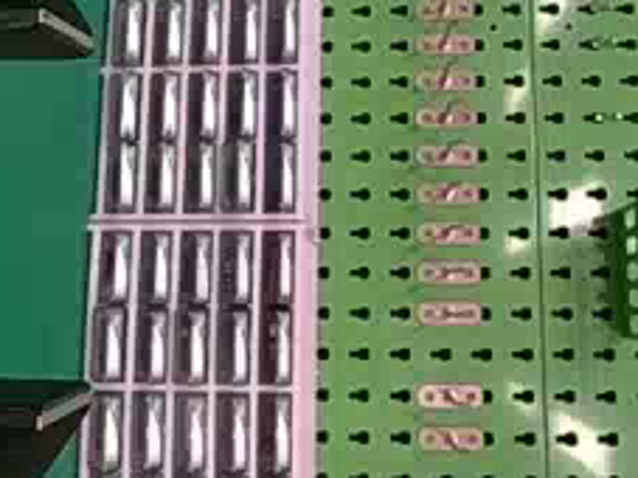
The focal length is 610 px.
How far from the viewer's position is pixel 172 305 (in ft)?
2.043

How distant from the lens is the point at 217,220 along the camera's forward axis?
2.063 ft

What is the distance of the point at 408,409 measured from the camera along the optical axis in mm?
736

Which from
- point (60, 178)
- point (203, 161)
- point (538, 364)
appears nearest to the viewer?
point (60, 178)

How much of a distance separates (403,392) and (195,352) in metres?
0.279

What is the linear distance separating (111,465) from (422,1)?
0.662 meters

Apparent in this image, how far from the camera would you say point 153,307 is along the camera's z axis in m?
0.625

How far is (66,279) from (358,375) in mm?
350

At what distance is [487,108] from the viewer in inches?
30.17

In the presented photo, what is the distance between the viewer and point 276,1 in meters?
0.648

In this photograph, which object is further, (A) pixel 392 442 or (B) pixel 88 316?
(A) pixel 392 442

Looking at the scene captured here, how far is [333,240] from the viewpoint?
76.9cm

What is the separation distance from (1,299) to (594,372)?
2.083ft

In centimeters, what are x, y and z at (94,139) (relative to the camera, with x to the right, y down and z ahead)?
(-23.5, -10.5, 65.0)

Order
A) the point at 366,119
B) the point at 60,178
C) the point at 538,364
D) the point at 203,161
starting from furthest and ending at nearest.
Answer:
the point at 366,119 > the point at 538,364 > the point at 203,161 > the point at 60,178

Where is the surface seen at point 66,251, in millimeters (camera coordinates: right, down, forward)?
(-243, 12, 604)

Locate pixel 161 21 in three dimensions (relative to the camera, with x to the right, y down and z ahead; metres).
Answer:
(-0.169, -0.236, 0.661)

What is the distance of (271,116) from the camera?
63.9 centimetres

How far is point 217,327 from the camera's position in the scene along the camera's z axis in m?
0.614

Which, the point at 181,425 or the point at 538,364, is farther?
the point at 538,364

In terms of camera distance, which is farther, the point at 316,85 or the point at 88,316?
the point at 316,85

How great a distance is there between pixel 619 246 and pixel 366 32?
42.1 cm

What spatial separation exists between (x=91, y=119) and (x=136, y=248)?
0.144 meters
